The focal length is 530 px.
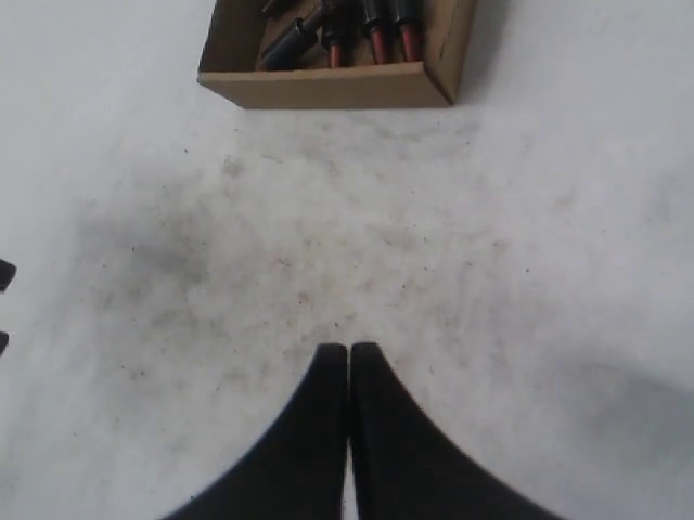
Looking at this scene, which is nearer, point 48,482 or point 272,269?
point 272,269

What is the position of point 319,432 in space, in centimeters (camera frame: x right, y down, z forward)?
(-0.4, 3.0, 8.0)

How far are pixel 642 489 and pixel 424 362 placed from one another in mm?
95

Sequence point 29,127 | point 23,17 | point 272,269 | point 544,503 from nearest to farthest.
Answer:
point 544,503, point 272,269, point 29,127, point 23,17

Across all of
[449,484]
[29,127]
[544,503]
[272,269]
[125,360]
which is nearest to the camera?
[449,484]

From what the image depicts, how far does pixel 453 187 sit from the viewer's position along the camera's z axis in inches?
10.33

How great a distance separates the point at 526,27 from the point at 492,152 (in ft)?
0.22

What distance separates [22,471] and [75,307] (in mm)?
113

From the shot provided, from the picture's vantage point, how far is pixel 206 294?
32.2cm

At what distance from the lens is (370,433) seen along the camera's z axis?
8.2cm

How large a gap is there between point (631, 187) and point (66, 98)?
1.448ft

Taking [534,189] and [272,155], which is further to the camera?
[272,155]

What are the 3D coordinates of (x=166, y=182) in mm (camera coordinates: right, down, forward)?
(-126, -36, 367)

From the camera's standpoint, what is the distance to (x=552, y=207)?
0.776 feet

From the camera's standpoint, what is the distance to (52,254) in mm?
407

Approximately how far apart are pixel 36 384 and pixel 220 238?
179 mm

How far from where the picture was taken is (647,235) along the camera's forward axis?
21.6 centimetres

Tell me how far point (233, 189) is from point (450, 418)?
0.622 feet

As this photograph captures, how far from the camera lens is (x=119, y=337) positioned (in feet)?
1.14

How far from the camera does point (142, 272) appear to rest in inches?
13.96

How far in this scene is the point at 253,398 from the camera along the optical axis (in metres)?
0.29

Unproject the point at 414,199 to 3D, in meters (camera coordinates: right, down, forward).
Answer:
(0.034, -0.018, 0.271)

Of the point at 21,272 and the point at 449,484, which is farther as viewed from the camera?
the point at 21,272
